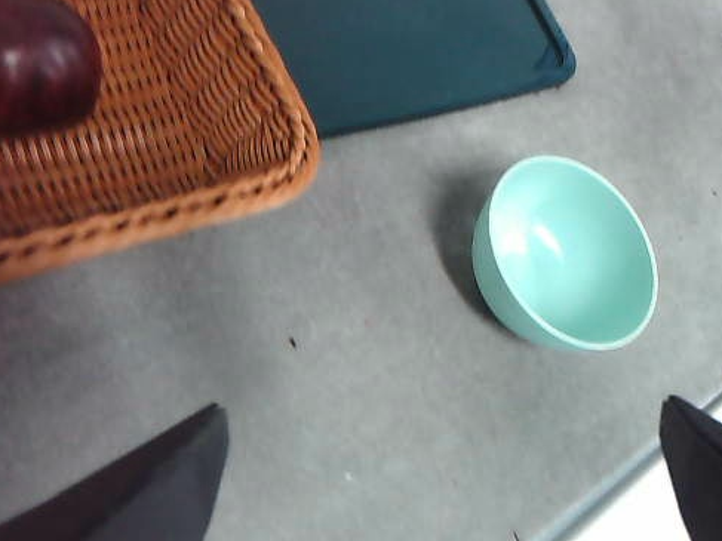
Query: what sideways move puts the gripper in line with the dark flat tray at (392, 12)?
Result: Left 39 mm
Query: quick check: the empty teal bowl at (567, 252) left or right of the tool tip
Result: Right
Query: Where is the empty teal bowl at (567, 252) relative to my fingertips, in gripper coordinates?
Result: Right 79 mm, down 83 mm, forward 317 mm
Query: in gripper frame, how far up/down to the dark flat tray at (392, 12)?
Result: Up 67 mm
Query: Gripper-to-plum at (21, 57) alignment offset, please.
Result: Left 169 mm, up 52 mm
